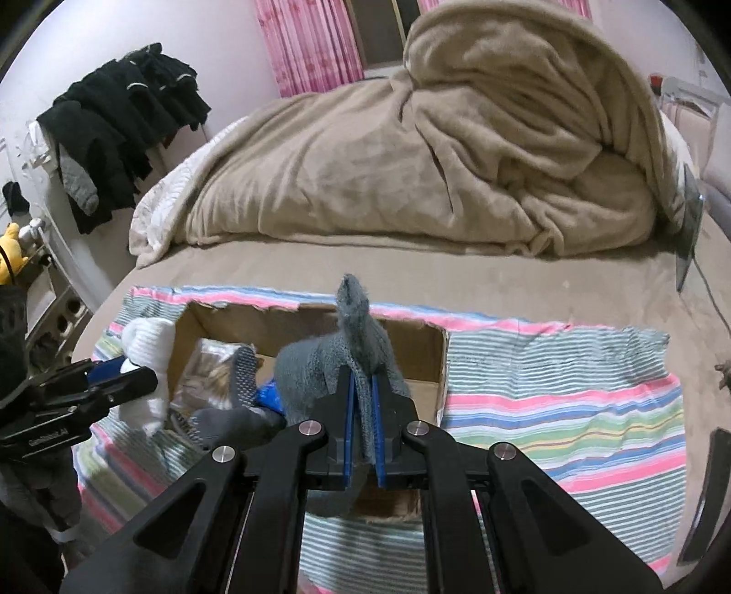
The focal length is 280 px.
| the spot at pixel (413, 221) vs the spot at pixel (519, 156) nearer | the spot at pixel (519, 156) |
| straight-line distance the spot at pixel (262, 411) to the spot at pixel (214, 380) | 0.063 meters |
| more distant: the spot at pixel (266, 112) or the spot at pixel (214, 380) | the spot at pixel (266, 112) |
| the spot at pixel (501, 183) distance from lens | 0.318 meters |
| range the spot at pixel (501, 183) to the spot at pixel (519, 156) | 0.048 meters |
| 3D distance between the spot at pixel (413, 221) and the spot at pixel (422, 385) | 0.235 meters |
